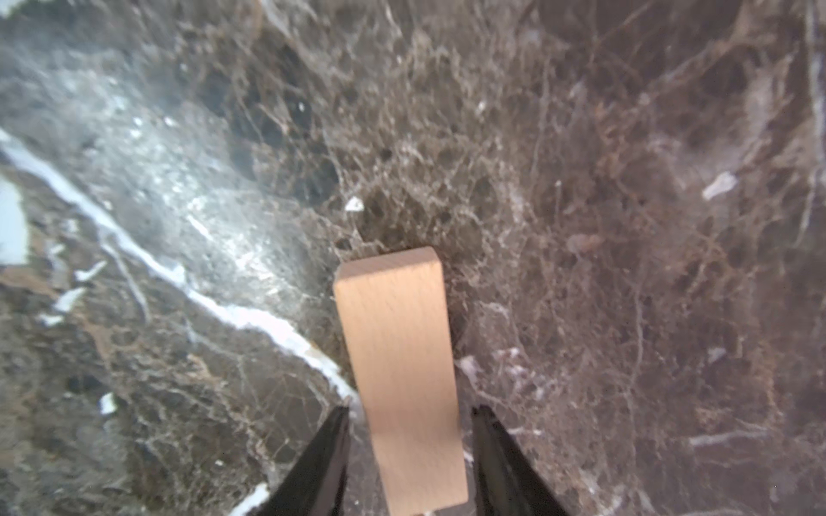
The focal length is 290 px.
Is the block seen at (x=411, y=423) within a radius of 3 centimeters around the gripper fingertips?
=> Yes
